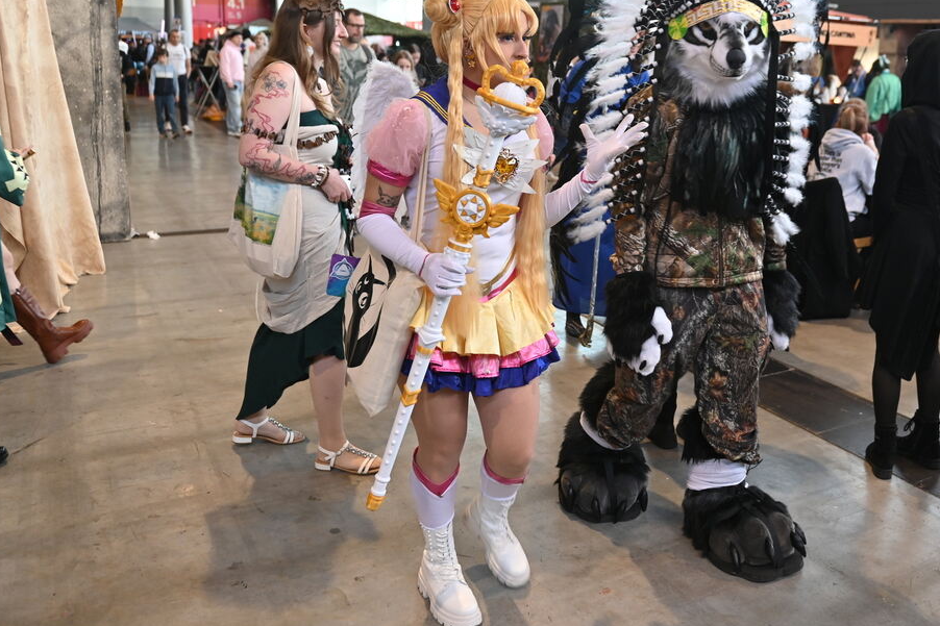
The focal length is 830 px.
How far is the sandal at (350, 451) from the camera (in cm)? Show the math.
Edges: (316, 453), (380, 462)
Real size ≈ 24.2 cm
Size in pixels = sqrt((380 - 316)^2 + (462 - 453)^2) = 65 px
Depth = focal length * real size / size in pixels = 830 * 24.2 / 65 = 309.0 cm
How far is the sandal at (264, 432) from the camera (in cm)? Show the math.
Edges: (231, 436), (305, 437)
Real size ≈ 30.2 cm
Size in pixels = sqrt((305 - 231)^2 + (437 - 436)^2) = 74 px
Depth = focal length * real size / size in pixels = 830 * 30.2 / 74 = 338.7 cm
